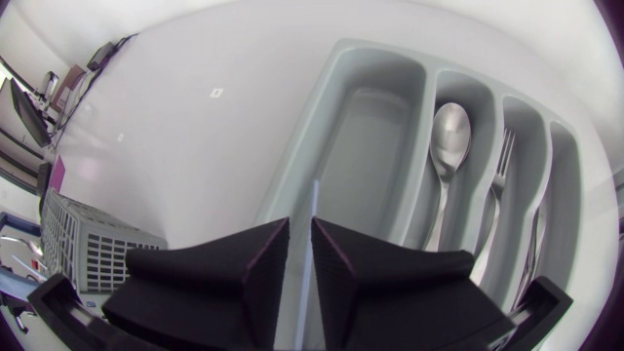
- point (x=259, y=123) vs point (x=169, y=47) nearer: point (x=259, y=123)
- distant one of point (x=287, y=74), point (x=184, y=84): point (x=184, y=84)
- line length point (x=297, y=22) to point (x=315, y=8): 2.4 in
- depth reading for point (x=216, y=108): 12.9 in
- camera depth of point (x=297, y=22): 14.2 in
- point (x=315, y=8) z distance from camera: 14.6 in
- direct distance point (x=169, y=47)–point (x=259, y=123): 17.7 in
